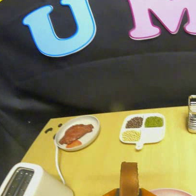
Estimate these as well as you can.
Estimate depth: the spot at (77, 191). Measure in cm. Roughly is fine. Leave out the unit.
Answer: 37
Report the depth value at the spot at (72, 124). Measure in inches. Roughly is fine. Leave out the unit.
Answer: 27
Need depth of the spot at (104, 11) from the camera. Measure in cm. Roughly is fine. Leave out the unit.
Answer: 50
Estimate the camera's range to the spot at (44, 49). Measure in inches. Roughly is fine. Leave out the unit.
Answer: 26
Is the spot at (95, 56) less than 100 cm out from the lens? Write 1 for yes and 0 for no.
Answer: 1
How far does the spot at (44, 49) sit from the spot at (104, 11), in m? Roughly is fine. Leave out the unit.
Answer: 0.31
